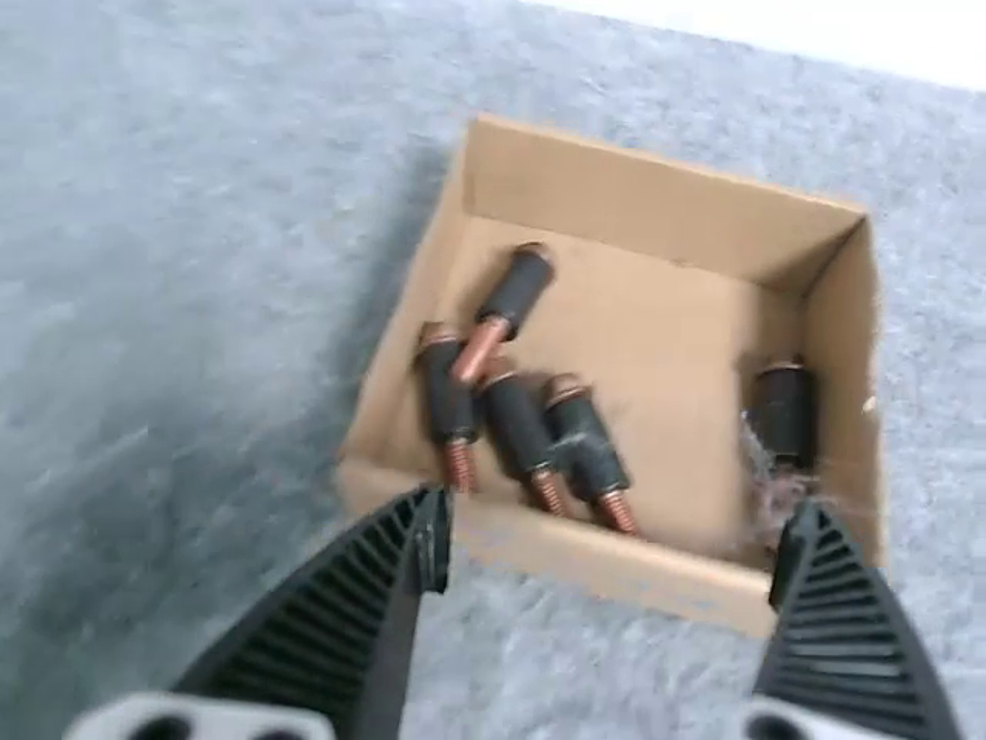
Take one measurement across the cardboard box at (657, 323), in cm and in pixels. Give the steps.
Physical span ≈ 15.4 cm
Edge pixels: (589, 591), (697, 168)
Span in the image = sqrt((697 - 589)^2 + (591 - 168)^2) = 437 px
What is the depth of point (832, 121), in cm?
34.7
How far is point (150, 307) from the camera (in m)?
0.258
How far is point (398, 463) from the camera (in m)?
0.237
